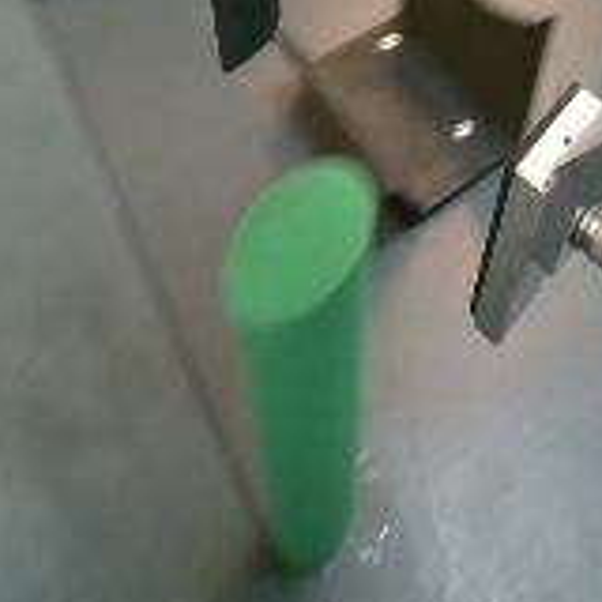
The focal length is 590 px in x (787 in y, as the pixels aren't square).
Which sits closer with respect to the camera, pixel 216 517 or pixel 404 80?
pixel 216 517

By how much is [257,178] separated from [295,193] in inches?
8.30

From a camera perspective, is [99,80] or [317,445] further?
[99,80]

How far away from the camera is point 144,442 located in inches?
9.75

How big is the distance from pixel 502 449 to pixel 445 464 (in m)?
0.028

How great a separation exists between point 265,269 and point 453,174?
228 millimetres

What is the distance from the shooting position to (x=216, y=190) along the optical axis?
354 mm

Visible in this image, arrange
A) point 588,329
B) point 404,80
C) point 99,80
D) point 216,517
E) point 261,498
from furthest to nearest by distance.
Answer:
point 99,80 > point 404,80 > point 588,329 > point 261,498 > point 216,517

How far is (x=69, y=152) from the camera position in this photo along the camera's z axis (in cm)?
34.2

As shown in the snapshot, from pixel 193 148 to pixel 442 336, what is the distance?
6.99 inches

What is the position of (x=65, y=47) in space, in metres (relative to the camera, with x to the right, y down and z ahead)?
(-0.167, -0.135, 0.418)

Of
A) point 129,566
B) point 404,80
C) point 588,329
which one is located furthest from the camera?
point 404,80

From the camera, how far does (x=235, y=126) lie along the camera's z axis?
1.234 ft

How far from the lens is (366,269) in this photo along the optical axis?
0.151m

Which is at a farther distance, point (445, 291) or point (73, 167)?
point (73, 167)

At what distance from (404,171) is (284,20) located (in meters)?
0.142

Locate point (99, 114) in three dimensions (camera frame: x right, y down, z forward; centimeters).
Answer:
(-13.1, -9.2, 38.7)

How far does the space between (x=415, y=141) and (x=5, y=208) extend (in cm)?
22.5

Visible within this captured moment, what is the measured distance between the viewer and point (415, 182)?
0.340 meters

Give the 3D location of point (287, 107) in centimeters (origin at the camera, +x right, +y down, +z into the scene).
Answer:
(-0.8, -9.5, 38.1)

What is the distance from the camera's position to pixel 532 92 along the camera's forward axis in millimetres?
324

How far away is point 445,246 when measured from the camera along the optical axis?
1.074ft

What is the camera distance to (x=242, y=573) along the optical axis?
238mm
